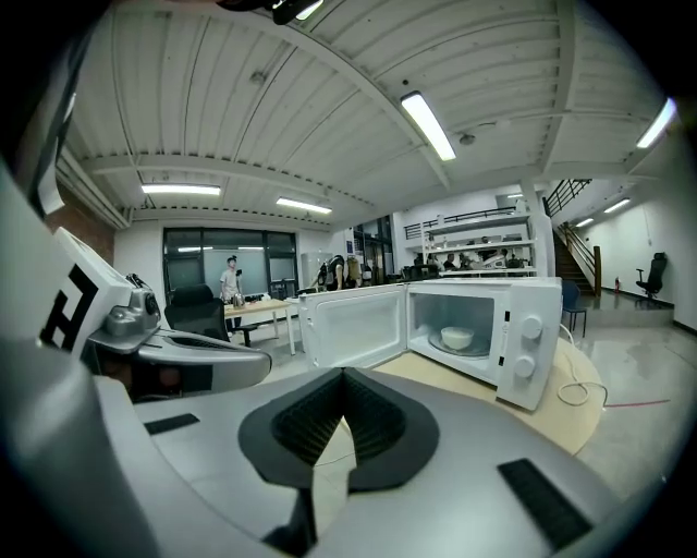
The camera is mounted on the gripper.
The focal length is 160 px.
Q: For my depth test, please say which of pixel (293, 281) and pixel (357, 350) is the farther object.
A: pixel (293, 281)
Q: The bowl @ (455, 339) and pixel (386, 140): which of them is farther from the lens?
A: pixel (386, 140)
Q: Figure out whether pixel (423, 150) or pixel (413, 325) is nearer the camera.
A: pixel (413, 325)
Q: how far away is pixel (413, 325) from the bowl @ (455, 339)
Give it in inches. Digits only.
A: 6.6
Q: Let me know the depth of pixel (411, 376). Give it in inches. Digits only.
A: 16.8
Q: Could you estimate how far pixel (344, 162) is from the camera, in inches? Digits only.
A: 90.5
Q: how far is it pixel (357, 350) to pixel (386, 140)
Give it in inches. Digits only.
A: 102.5
